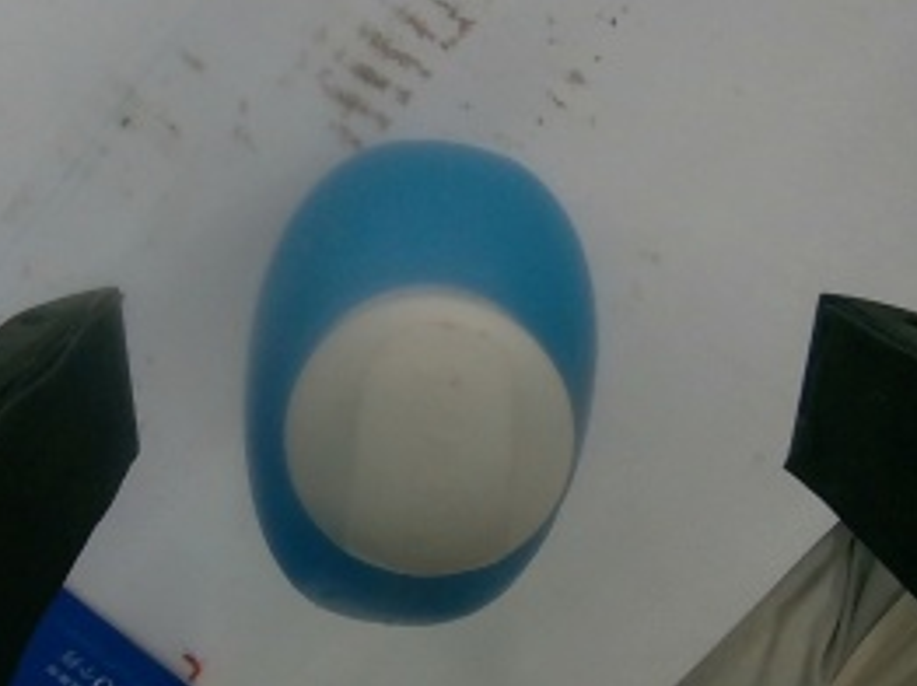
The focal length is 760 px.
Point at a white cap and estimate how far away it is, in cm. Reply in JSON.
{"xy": [428, 411], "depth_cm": 8.0}
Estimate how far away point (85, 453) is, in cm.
8.5
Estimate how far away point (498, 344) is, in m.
0.08
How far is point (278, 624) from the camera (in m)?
0.29
